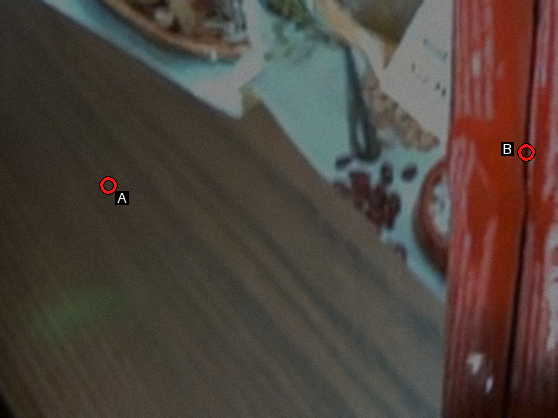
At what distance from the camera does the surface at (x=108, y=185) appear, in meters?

0.250

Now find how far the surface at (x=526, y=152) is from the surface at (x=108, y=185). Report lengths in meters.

0.179

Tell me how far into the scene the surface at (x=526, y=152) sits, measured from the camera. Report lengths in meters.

0.084

